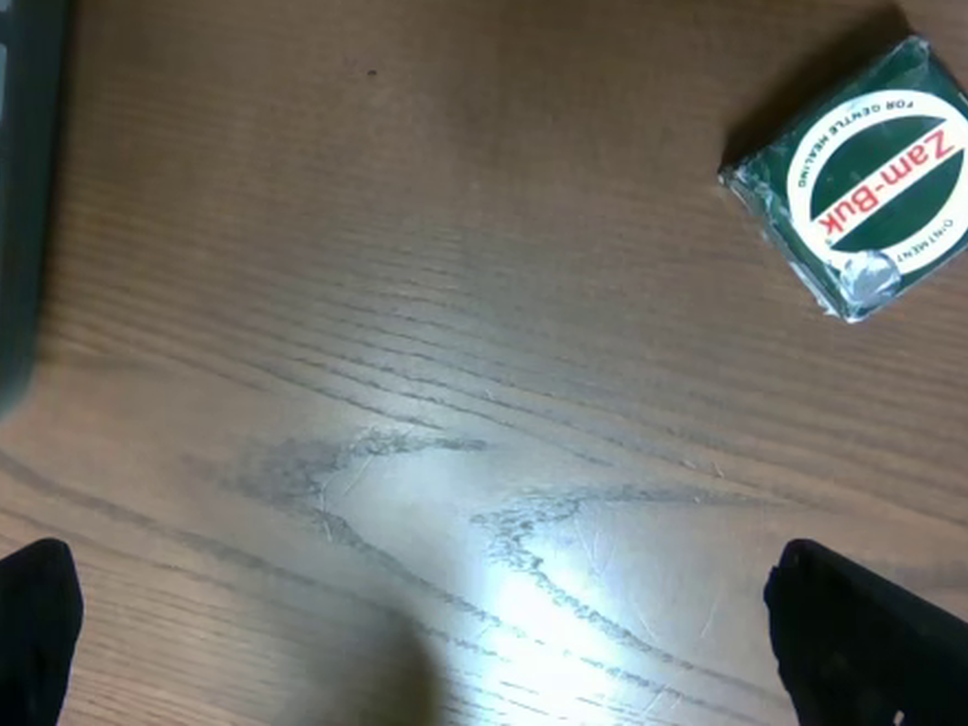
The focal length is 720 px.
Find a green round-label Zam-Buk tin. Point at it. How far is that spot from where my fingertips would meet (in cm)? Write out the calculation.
Where the fingertips would meet: at (409, 585), depth: about 9.5 cm
Green round-label Zam-Buk tin: at (887, 179), depth: about 21.4 cm
Forward = object depth - fingertip depth = 21.4 - 9.5 = 11.9 cm
Right of the fingertips: about 14.3 cm
Down from the fingertips: about -8.0 cm
Distance = sqrt(forward^2 + right^2 + down^2) = sqrt(11.9^2 + 14.3^2 + (-8.0)^2) = 20.3 cm
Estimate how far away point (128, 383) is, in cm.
29.7
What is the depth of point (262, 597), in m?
0.303
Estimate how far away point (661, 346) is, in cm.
25.8
